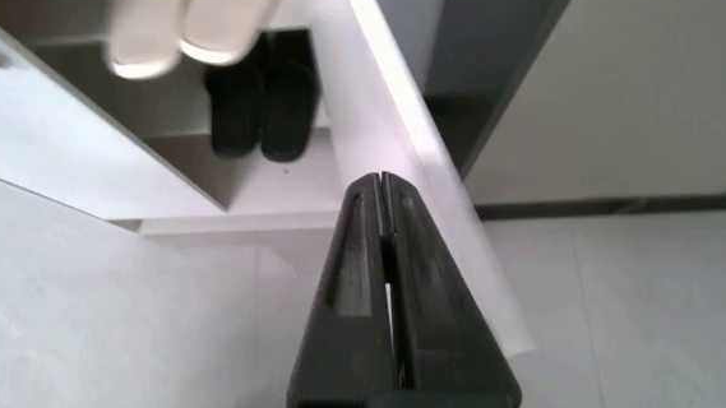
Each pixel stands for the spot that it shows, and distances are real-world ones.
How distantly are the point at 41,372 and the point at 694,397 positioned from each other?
1.528m

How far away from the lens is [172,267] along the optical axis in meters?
1.007

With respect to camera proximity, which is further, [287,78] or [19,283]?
[19,283]

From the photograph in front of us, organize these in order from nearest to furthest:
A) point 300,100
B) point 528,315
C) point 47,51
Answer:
point 47,51
point 300,100
point 528,315

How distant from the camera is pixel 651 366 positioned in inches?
37.52

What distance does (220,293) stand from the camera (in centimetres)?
100.1

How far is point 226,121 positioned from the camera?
639mm

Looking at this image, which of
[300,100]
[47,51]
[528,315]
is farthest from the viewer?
[528,315]

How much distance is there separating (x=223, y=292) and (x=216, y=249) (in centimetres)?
10.9

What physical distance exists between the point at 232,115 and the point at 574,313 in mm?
864

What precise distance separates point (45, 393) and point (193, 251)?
49.0 cm

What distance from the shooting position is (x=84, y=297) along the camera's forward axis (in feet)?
3.248

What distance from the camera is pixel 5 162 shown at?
60.2cm

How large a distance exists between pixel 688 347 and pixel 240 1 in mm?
1153

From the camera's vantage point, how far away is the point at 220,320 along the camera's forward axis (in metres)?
0.991

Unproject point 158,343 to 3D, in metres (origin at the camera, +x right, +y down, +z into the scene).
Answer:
(-0.498, 0.340, 0.985)

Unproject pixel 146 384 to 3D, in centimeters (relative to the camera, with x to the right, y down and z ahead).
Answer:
(-52.3, 43.4, 96.9)

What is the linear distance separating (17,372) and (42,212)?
0.398m

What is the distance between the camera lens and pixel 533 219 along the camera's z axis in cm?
101.0

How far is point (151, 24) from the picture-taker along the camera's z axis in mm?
426

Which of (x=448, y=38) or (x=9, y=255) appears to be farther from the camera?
(x=9, y=255)

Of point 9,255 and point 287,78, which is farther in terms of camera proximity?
point 9,255

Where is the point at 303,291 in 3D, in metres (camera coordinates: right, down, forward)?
(-0.148, 0.212, 1.001)
